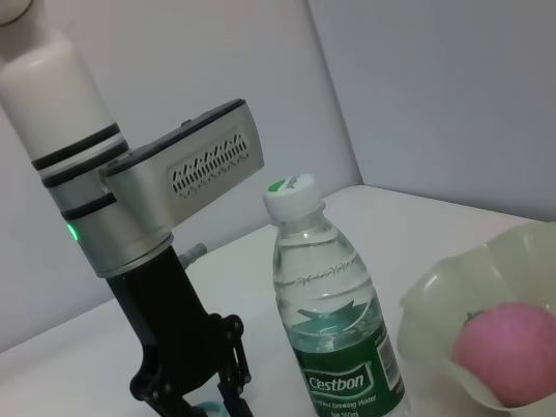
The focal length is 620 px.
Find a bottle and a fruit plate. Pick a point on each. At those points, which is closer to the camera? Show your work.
Bottle: pixel (329, 307), depth ~ 35.8 cm
Fruit plate: pixel (513, 268), depth ~ 46.5 cm
Comparison: 35.8 < 46.5
Answer: bottle
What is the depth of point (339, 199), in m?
0.87
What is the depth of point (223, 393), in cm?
44.6
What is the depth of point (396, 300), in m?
0.56
